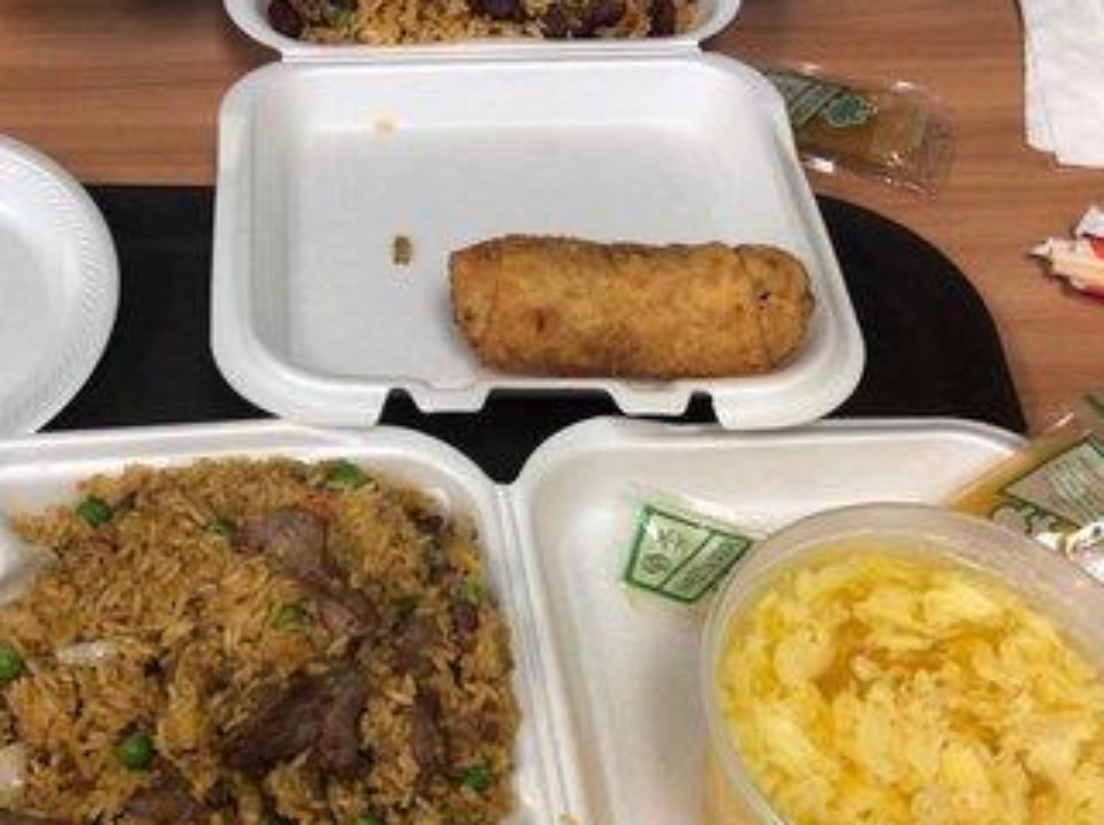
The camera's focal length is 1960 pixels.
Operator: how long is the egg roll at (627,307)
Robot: Approximately 0.109 metres
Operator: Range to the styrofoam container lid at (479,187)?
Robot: Approximately 0.670 metres
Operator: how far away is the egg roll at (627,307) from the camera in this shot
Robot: Approximately 0.596 metres
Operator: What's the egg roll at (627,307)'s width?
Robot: Approximately 0.040 metres
